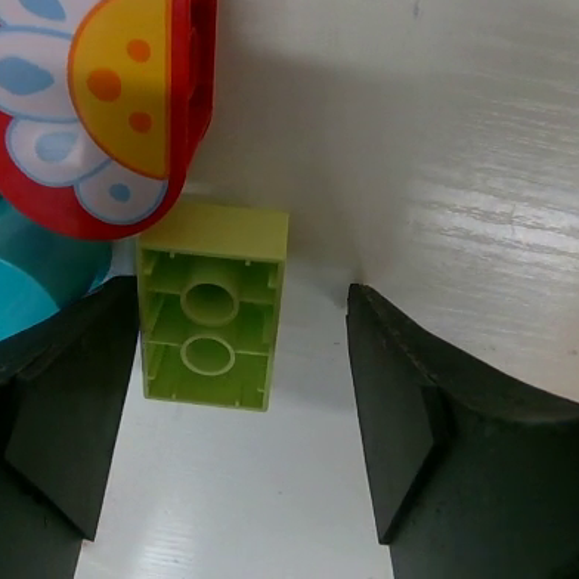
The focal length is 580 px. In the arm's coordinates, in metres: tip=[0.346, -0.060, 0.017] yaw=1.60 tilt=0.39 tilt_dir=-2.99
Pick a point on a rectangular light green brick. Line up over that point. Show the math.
Rectangular light green brick: pixel (211, 262)
Where the gripper would land: (239, 294)
Gap right in the picture ~ -0.004 m
Gap up in the picture ~ 0.018 m
Picture right, in the arm's axes = (cos(yaw), sin(yaw)) = (cos(1.60), sin(1.60)) = (-0.029, 1.000)
Picture up, in the arm's axes = (-sin(yaw), cos(yaw)) = (-1.000, -0.029)
Move = gap right * picture right + gap up * picture up = -0.004 * (-0.029, 1.000) + 0.018 * (-1.000, -0.029) = (-0.018, -0.005) m
Target = tip + move = (0.346, -0.060) + (-0.018, -0.005) = (0.328, -0.065) m
Length of the move = sqrt((-0.018)**2 + (-0.005)**2) = 0.019 m
Lined up to begin with (within 0.02 m)? 0.019 < 0.02, so yes
